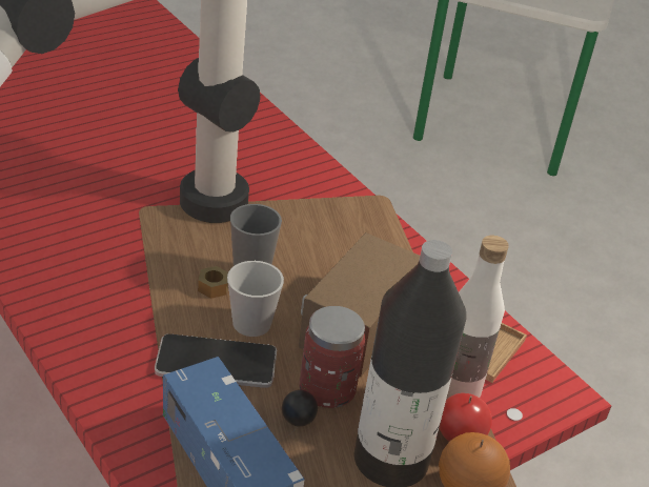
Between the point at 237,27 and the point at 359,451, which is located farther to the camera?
the point at 237,27

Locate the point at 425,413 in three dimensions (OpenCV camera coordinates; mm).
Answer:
(107, 180, 1121)

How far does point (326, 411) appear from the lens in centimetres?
127.2

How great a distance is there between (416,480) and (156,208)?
59.0 centimetres

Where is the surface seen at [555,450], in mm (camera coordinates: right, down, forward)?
(460, 412, 2107)

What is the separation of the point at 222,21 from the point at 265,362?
438 mm

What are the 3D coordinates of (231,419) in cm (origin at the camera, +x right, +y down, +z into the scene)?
(-10.1, 19.2, 115.7)

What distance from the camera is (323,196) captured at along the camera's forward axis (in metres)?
1.618

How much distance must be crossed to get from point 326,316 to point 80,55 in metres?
0.876

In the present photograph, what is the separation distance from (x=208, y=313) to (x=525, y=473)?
36.57 inches

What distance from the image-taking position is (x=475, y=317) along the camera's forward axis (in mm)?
1217

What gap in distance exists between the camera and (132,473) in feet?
3.840

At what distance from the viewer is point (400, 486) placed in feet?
3.909

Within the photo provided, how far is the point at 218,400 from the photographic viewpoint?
46.30 inches

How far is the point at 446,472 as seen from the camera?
1.160 metres

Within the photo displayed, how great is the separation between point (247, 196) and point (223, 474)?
540 millimetres

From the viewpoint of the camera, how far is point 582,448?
2.118 meters

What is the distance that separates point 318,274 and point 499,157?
1563mm

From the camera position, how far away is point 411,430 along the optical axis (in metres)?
1.133
